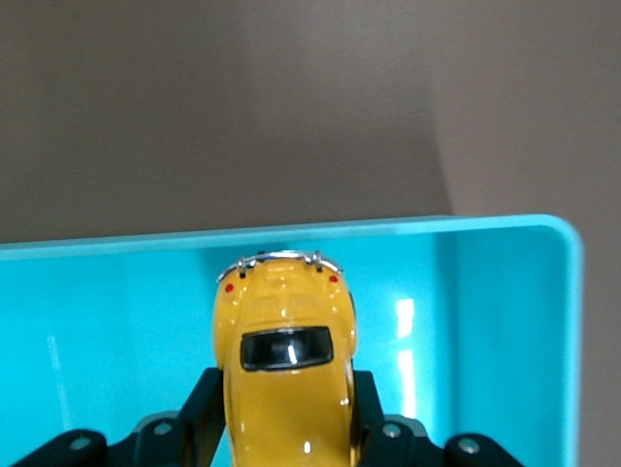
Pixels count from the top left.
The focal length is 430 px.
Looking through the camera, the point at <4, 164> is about 249 millimeters away.
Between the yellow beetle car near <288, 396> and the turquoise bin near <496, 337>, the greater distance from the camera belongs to the turquoise bin.
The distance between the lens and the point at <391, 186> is 251 millimeters.
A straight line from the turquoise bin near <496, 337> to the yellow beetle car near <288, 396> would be 135 millimeters long.
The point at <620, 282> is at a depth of 260 millimeters.
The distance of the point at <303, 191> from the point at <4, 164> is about 172 millimeters.
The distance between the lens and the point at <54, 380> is 266 millimeters.
